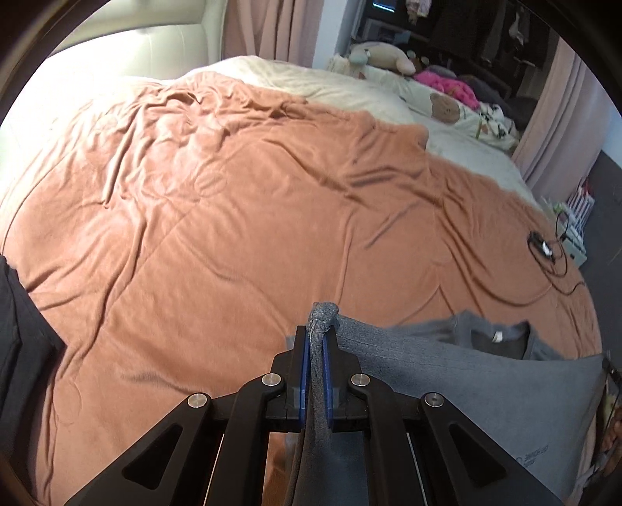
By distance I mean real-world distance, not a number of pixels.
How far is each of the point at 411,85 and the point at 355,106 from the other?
755mm

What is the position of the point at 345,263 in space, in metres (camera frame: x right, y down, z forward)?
(0.041, -0.008, 0.297)

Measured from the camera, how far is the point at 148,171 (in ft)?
1.059

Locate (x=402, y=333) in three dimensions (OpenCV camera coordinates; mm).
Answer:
(100, 70, 247)

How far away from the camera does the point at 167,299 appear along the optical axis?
0.226 metres

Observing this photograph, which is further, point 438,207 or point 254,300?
point 438,207

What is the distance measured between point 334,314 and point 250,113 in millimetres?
584

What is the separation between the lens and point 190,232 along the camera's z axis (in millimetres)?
287

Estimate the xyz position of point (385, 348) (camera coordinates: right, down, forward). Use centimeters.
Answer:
(4.2, 4.6, 13.0)

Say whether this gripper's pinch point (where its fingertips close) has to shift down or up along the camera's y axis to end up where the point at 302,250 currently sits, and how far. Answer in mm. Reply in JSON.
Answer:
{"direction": "up", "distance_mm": 60}

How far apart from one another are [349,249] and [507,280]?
31.6 centimetres

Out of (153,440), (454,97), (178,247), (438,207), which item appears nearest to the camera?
(153,440)

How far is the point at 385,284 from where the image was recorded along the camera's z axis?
29.2 cm

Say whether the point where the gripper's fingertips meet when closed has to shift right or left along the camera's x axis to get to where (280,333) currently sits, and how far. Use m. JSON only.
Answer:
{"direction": "left", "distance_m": 0.032}

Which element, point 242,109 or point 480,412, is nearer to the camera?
point 480,412

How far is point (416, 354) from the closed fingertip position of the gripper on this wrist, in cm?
6.6

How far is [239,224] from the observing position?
1.006 feet

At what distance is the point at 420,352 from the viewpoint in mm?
133

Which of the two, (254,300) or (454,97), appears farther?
(454,97)

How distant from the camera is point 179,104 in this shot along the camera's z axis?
38.4 centimetres

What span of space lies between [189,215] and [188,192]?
50 millimetres

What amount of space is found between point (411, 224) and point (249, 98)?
519 millimetres

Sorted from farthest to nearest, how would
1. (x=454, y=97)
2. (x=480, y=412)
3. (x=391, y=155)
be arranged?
(x=454, y=97) > (x=391, y=155) > (x=480, y=412)

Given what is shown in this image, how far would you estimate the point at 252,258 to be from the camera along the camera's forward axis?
0.914 ft

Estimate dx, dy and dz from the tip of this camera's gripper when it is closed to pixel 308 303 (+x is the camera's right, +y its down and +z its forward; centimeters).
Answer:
(-0.4, 0.0, 12.6)

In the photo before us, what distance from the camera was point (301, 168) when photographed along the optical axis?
1.272 ft

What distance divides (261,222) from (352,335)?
0.231 m
